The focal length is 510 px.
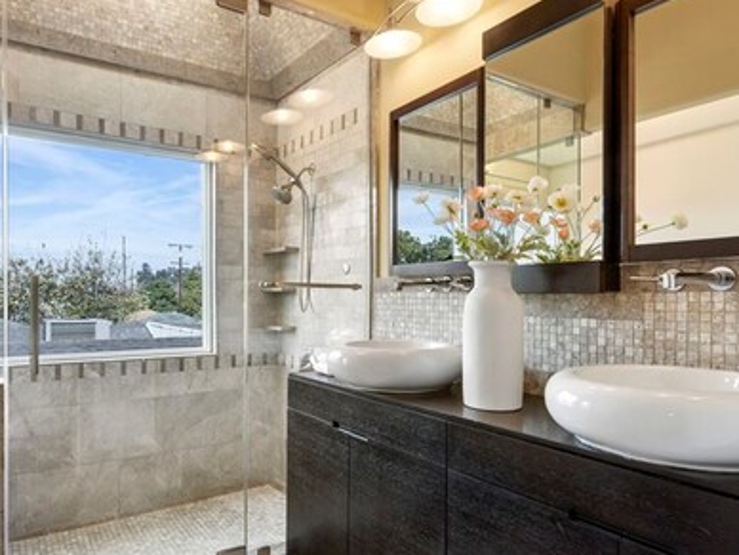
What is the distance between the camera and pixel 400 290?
2.26m

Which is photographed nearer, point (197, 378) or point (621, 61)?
point (621, 61)

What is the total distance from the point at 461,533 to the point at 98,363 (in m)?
1.99

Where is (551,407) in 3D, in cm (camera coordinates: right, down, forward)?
(38, 28, 110)

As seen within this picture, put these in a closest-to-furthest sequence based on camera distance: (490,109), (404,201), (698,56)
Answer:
(698,56) < (490,109) < (404,201)

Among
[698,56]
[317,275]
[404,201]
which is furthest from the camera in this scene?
[317,275]

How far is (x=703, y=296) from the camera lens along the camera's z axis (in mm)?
1335

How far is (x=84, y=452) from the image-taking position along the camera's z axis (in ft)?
7.79

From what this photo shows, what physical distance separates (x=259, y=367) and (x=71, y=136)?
4.81ft

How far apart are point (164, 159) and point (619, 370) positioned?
232 centimetres

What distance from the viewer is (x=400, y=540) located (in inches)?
56.7

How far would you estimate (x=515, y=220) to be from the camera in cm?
154

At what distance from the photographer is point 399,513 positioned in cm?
145

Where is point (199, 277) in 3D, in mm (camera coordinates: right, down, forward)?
(-932, 6, 2694)

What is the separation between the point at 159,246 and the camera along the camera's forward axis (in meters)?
2.61

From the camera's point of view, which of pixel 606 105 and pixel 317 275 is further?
pixel 317 275

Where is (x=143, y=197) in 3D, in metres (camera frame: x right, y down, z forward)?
(-1.19, -0.41, 2.59)

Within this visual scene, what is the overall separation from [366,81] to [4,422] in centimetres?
206

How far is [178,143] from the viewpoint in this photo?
2.66 metres

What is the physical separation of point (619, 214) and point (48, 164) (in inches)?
94.1

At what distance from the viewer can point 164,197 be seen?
8.68ft

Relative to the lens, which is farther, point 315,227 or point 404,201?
point 315,227

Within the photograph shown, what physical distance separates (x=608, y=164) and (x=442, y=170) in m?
0.71
